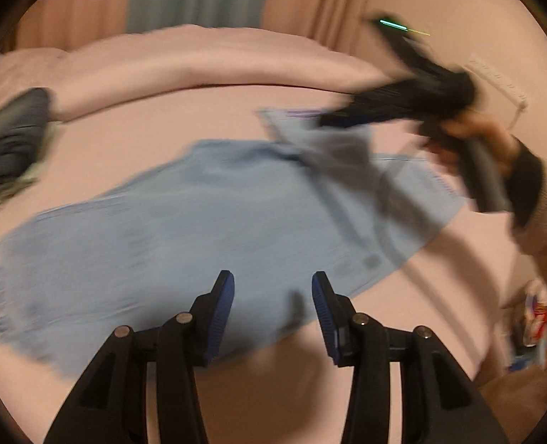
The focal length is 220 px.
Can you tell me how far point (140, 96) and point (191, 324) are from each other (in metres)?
0.384

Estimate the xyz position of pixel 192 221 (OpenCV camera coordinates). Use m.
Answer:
(-0.059, 0.000, 0.153)

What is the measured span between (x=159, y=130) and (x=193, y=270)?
0.200m

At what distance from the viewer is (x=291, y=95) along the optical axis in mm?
363

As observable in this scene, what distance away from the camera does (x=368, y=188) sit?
8.86 inches

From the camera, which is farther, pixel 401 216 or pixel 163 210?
pixel 401 216

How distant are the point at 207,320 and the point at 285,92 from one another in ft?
1.343

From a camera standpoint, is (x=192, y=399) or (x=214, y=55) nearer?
(x=192, y=399)

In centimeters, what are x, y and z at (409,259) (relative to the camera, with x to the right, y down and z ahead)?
(12.6, 3.5, 17.2)

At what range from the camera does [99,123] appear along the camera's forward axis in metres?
0.229

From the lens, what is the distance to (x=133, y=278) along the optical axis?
0.385ft

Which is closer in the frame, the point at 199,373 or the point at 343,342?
the point at 343,342

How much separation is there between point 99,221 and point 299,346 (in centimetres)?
17.5

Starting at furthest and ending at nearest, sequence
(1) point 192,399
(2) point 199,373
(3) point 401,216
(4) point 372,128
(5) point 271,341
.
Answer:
1. (4) point 372,128
2. (3) point 401,216
3. (5) point 271,341
4. (2) point 199,373
5. (1) point 192,399

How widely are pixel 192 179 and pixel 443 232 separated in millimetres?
287

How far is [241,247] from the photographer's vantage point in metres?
0.147

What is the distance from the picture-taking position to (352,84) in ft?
1.425

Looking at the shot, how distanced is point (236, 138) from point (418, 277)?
241 mm

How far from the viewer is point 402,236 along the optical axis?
0.620 ft

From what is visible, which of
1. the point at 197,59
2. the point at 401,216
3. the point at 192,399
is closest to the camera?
the point at 192,399

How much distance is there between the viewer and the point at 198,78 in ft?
1.009

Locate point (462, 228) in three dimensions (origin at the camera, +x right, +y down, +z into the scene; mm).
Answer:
(275, 9, 230)

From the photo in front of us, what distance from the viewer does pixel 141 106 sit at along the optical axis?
268 millimetres
